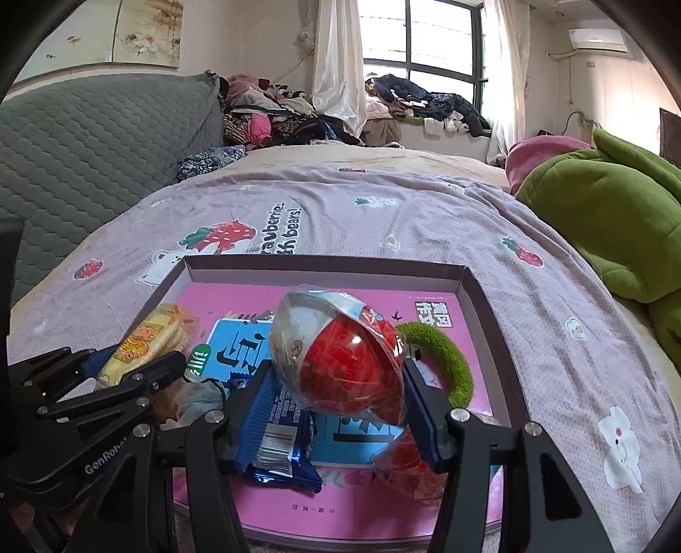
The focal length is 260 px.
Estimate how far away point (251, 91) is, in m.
1.219
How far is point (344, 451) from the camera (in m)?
0.139
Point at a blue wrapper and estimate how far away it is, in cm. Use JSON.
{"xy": [282, 461], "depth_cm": 11.2}
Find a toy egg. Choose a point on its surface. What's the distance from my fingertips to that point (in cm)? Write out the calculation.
Where the fingertips would meet: pixel (340, 369), depth ~ 12.9 cm
Toy egg: pixel (336, 354), depth ~ 9.1 cm
Forward = object depth - fingertip depth = 9.1 - 12.9 = -3.8 cm
Right of the fingertips ~ -0.2 cm
Down from the fingertips ~ -1.7 cm
Distance = sqrt(forward**2 + right**2 + down**2) = sqrt((-3.8)**2 + (-0.2)**2 + (-1.7)**2) = 4.2 cm
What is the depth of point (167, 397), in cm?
13.0
